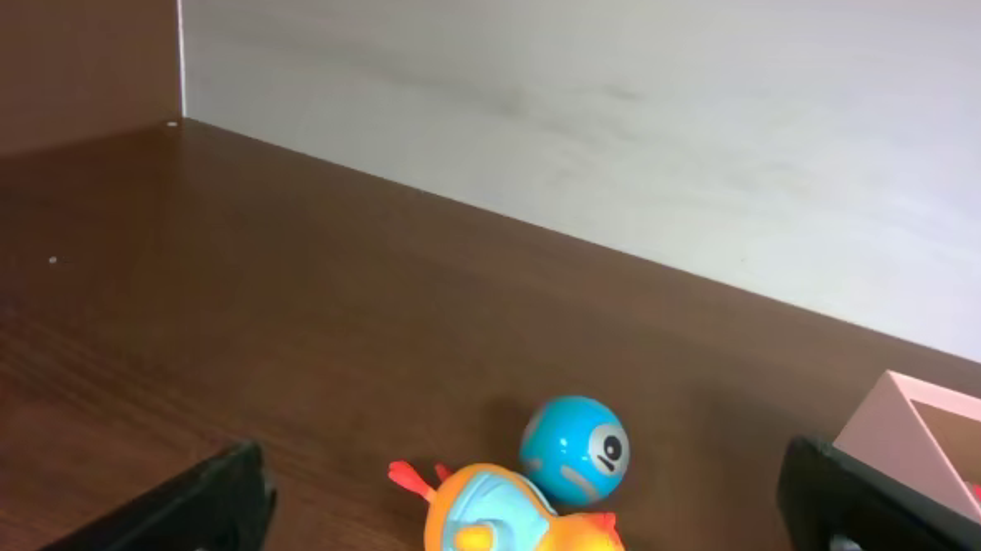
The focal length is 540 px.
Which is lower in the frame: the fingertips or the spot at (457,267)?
the fingertips
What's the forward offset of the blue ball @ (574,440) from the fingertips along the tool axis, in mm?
140 millimetres
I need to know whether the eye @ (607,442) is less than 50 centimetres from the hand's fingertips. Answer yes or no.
yes
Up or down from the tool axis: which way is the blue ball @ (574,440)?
down
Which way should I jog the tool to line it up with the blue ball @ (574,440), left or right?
right
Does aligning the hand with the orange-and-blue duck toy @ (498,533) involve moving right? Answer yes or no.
no
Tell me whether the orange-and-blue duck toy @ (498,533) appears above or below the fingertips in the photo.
below
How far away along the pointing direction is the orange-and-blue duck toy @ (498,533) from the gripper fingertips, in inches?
3 inches
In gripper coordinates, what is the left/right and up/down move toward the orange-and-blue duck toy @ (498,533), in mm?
13 millimetres left, 121 millimetres down
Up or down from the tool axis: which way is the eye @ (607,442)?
down
